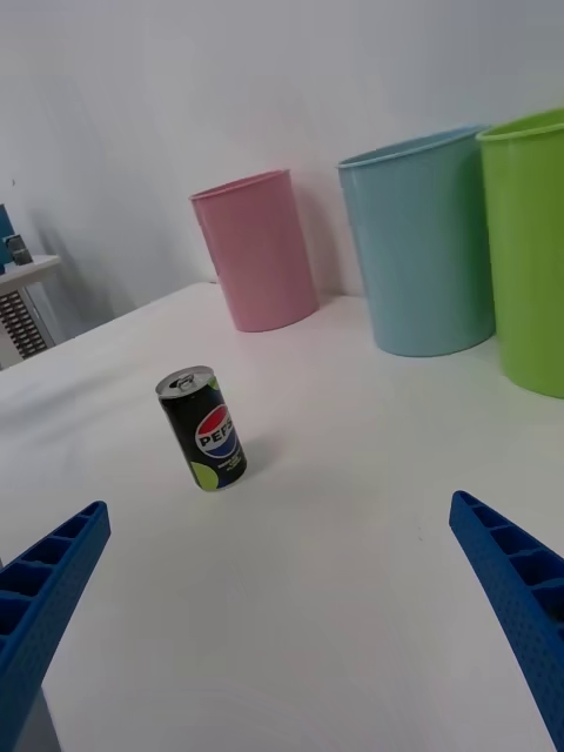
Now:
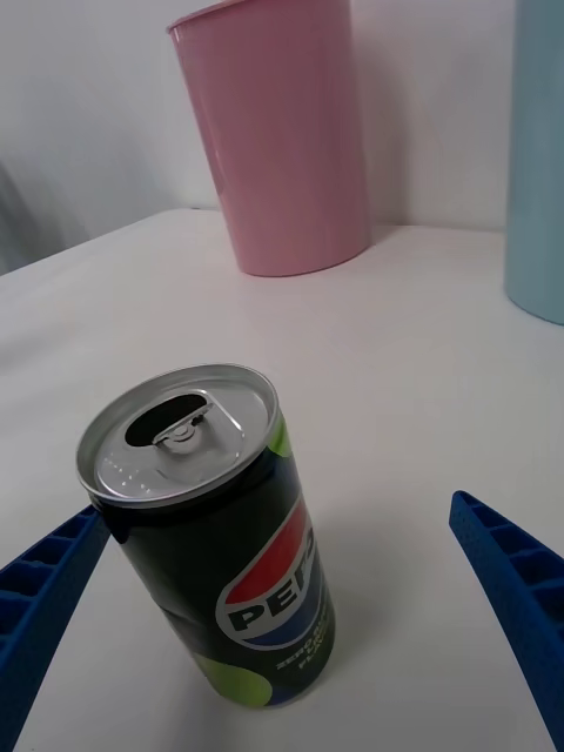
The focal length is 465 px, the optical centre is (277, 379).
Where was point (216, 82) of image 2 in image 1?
[215, 227]
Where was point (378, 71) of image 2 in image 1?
[316, 206]
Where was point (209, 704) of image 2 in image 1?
[197, 492]
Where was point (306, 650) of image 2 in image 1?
[229, 463]
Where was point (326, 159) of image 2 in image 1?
[280, 263]
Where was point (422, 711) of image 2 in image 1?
[269, 485]
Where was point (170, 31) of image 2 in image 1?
[192, 200]
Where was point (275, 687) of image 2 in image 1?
[219, 478]
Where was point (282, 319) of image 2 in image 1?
[254, 356]
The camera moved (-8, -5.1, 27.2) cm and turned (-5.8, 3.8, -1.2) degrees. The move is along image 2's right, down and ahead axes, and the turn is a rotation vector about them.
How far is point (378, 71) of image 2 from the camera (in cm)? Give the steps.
Same point in image 1: (316, 206)
Lens distortion: too large to triangulate
Estimated depth ≈ 45.3 cm
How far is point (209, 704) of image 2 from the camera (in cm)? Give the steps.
Same point in image 1: (197, 492)
Lens distortion: too large to triangulate
Estimated depth ≈ 15.4 cm
